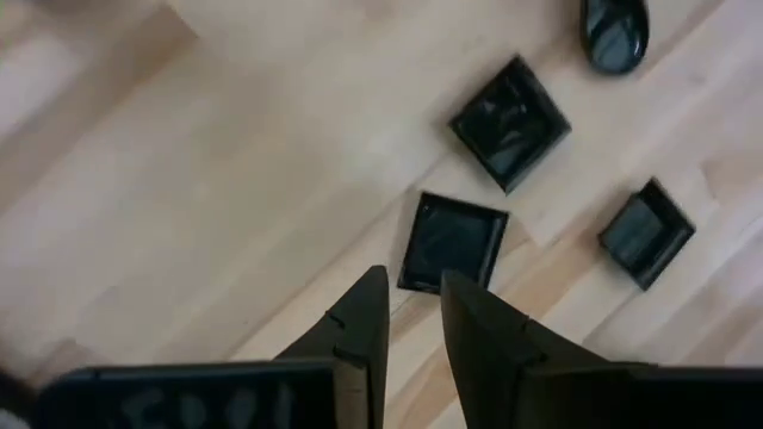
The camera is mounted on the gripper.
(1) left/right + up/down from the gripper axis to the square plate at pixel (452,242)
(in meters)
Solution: right: 0.033 m / down: 0.045 m
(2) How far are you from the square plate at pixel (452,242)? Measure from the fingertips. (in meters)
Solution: 0.143 m
